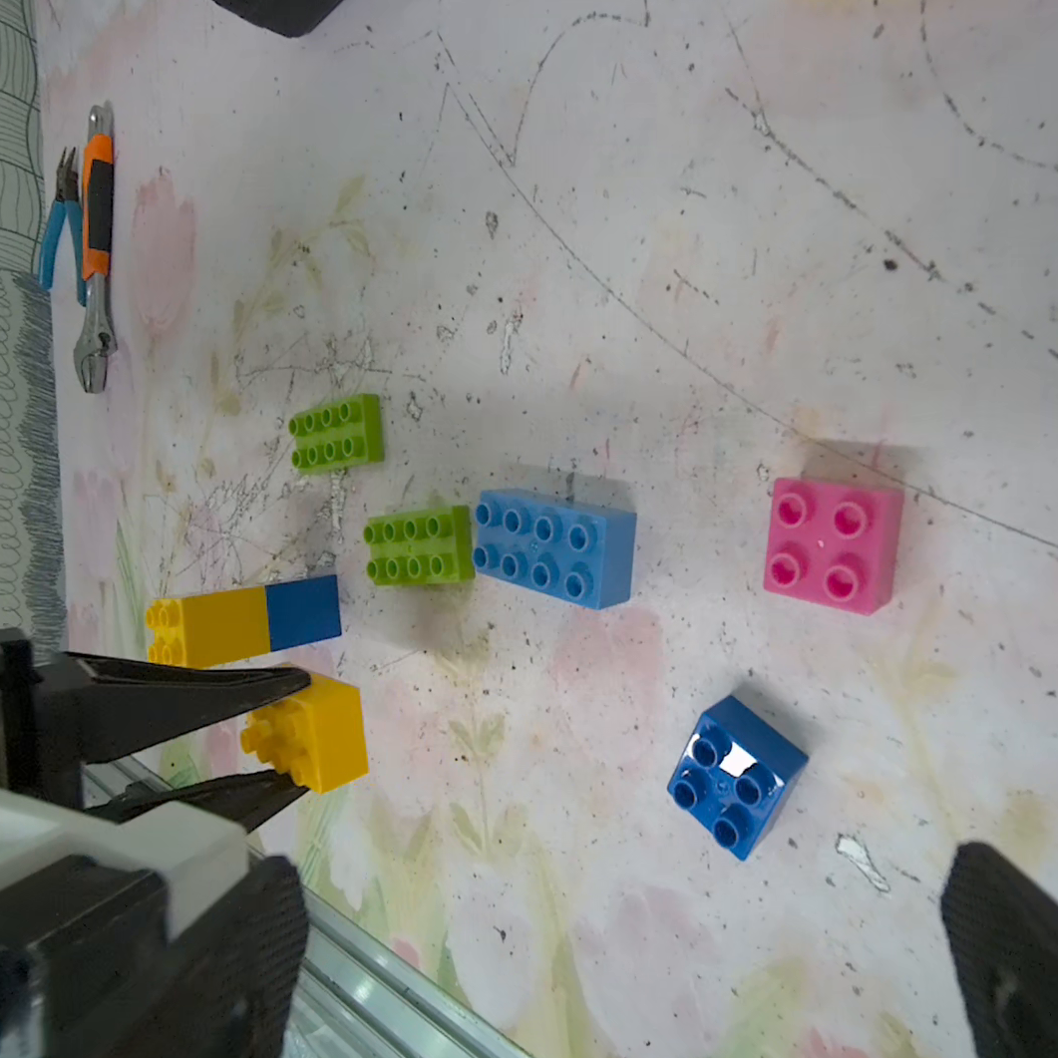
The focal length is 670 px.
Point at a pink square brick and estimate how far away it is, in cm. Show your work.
Position in the image: (835, 527)
Edges: (768, 540), (895, 553)
Apparent span = sqrt((895 - 768)^2 + (553 - 540)^2) = 128 px
Actual span ≈ 3.4 cm
Depth = focal length * actual span / apparent span = 670 * 3.4 / 128 = 17.8 cm
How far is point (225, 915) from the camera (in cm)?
8.0
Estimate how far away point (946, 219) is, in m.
0.182
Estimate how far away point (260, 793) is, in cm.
24.9
